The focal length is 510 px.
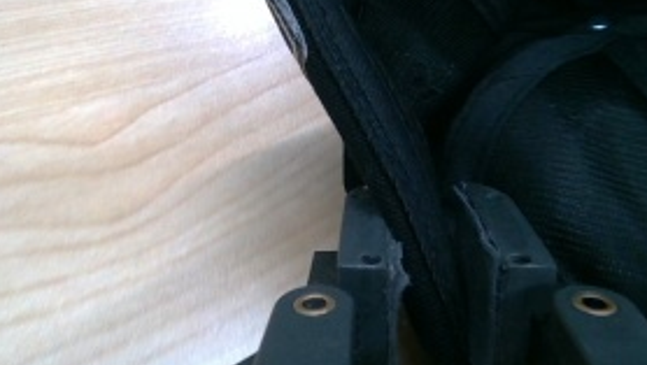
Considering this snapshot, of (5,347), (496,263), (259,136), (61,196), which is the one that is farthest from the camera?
(259,136)

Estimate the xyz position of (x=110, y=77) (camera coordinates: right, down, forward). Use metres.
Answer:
(-0.061, -0.030, 0.152)

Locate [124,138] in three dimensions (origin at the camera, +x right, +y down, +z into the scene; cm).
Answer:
(-5.2, -1.2, 13.9)

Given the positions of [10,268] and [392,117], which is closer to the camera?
[392,117]

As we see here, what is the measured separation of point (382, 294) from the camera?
0.074m

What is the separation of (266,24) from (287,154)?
0.188ft

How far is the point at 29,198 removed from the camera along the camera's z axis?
125 mm

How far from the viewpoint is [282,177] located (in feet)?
0.457

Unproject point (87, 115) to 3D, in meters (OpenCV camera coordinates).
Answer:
(-0.063, -0.018, 0.142)

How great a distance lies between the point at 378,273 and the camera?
0.242 feet

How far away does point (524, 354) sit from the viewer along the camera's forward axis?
74 millimetres

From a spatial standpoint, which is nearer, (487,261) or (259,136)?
(487,261)

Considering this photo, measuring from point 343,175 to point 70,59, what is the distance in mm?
86

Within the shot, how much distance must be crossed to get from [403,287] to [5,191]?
0.323 feet

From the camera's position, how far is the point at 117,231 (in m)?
0.123

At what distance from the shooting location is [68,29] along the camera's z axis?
0.528 feet

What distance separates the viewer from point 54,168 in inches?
5.15

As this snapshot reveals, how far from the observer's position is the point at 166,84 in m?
0.153

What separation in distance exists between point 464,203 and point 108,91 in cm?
10.7

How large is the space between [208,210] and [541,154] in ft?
0.263

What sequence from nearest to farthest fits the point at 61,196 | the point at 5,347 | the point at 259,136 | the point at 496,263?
1. the point at 496,263
2. the point at 5,347
3. the point at 61,196
4. the point at 259,136

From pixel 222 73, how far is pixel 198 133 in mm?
25
